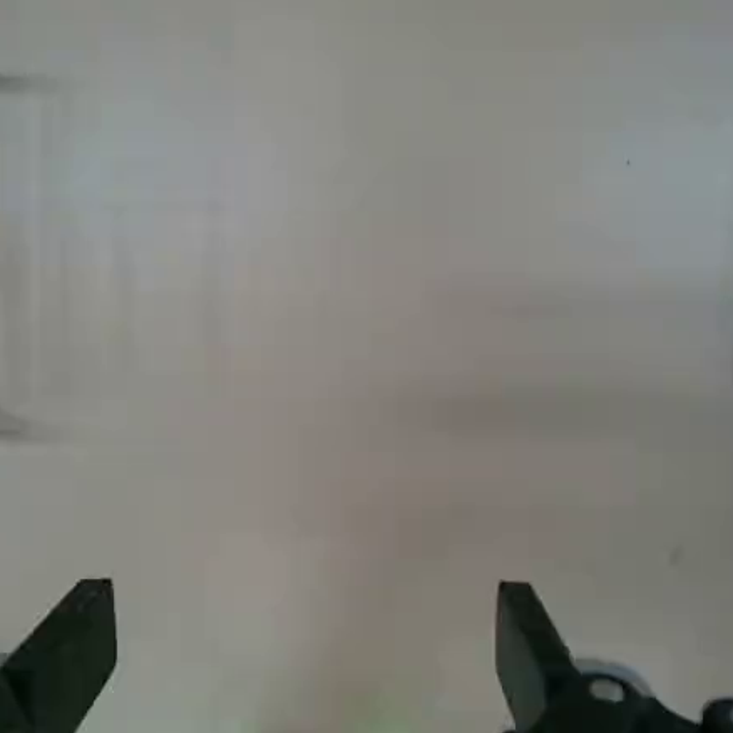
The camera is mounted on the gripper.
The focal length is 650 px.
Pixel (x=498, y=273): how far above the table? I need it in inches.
0.0
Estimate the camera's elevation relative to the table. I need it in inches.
24.1
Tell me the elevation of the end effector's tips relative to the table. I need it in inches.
18.6
